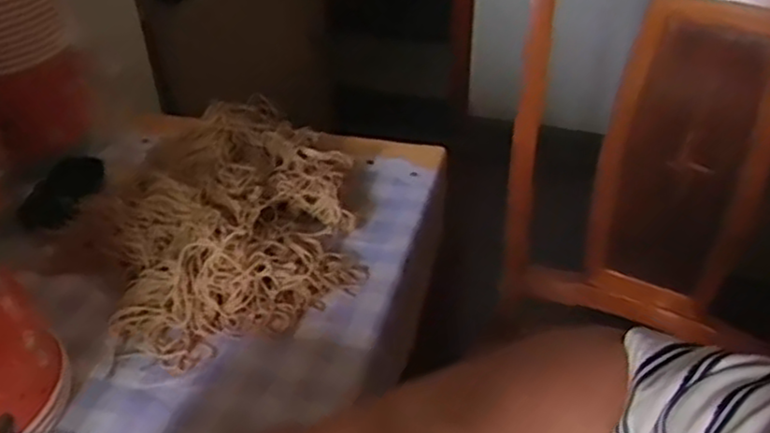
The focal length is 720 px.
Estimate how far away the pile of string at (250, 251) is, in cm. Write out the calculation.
Opposite edges: (211, 105), (211, 355)
Actual size ≈ 23.7 cm
Apparent size = 355 - 105 = 250 px
Distance from the camera = focal length · actual size / apparent size = 720 · 23.7 / 250 = 68.3 cm
